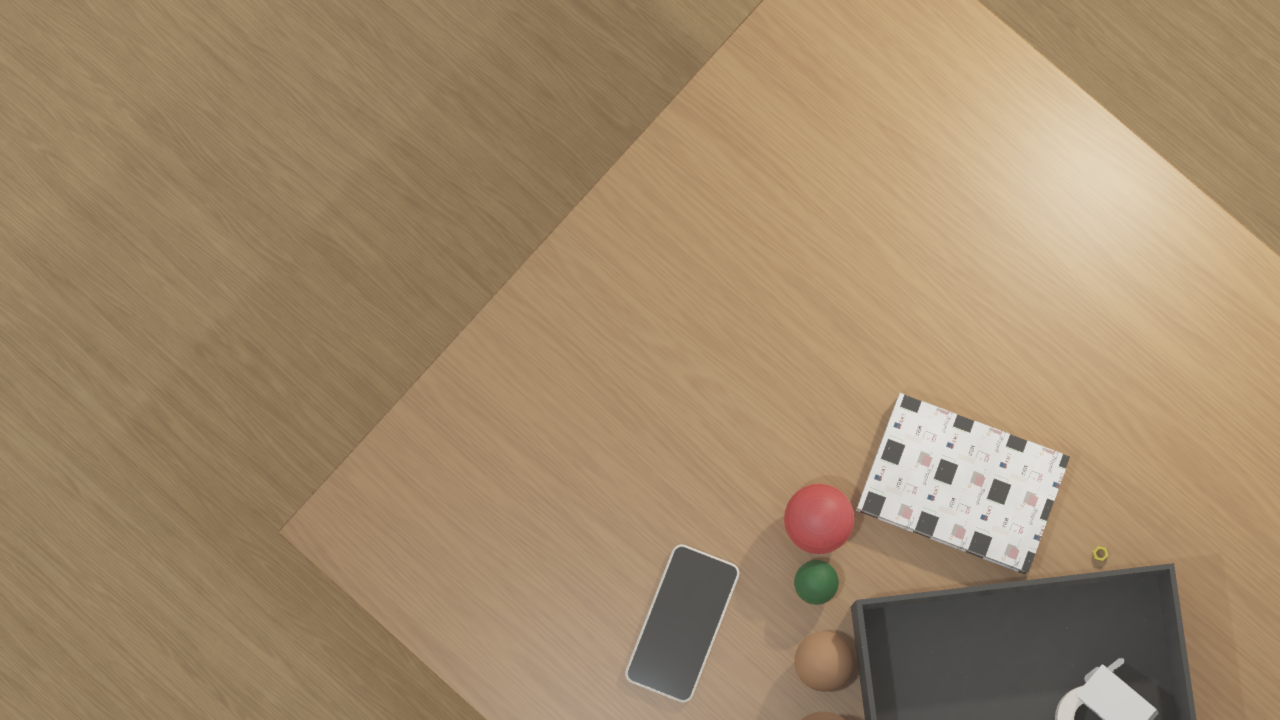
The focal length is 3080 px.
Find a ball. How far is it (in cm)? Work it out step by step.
Pixel: (819, 518)
Endpoints: (784, 519), (853, 519)
Span in the image = 853 − 784 = 69 px
Actual span ≈ 6.5 cm
Distance = focal length × actual span ÷ span in the image = 3080 × 6.5 ÷ 69 = 290.1 cm
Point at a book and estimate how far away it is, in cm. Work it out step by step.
Pixel: (963, 483)
Endpoints: (878, 452), (1048, 515)
Span in the image = √((1048 − 878)² + (515 − 452)²) = 181 px
Actual span ≈ 17.3 cm
Distance = focal length × actual span ÷ span in the image = 3080 × 17.3 ÷ 181 = 294.4 cm
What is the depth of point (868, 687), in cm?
286.2
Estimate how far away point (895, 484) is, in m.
2.94
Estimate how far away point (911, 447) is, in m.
2.95
